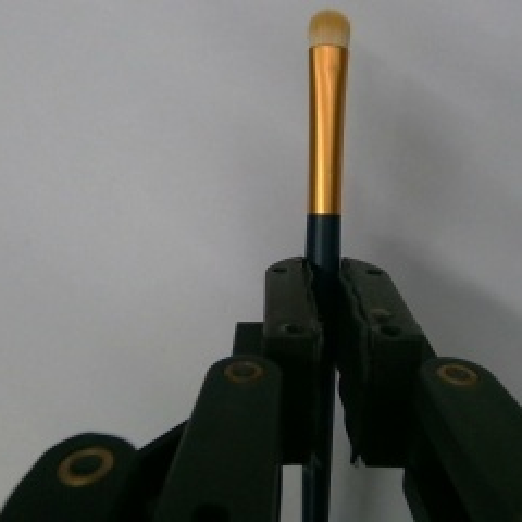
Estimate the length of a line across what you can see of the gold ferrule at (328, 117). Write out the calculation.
Physical size ≈ 2.9 cm
Opposite edges: (328, 46), (328, 214)
Size in pixels = 214 - 46 = 168 px
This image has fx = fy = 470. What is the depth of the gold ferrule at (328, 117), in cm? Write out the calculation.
Depth = focal length * physical size / size in pixels = 470 * 2.9 / 168 = 8.1 cm
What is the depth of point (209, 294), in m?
0.141
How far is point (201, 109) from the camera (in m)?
0.148
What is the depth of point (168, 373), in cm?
14.1
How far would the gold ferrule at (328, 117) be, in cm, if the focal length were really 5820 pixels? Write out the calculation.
Depth = focal length * physical size / size in pixels = 5820 * 2.9 / 168 = 100.5 cm
